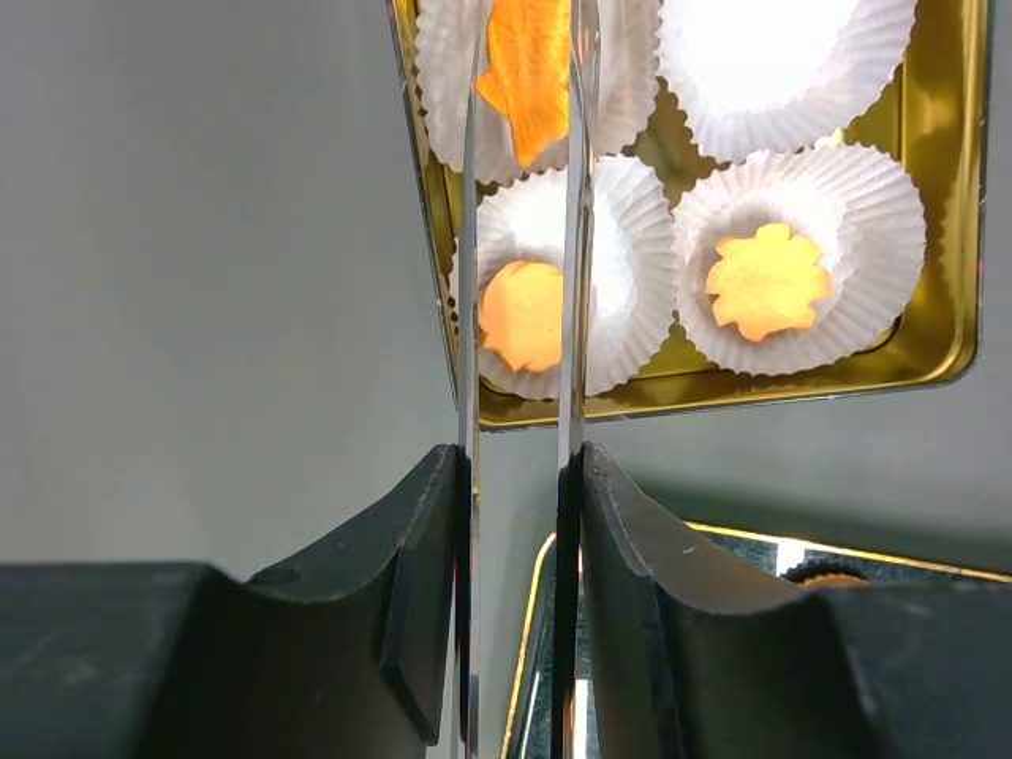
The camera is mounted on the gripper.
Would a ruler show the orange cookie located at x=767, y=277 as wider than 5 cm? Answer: No
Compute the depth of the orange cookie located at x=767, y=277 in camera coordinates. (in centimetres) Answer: 22.2
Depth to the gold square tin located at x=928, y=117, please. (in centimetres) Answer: 20.0
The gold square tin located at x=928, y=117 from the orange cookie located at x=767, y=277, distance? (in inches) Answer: 2.8
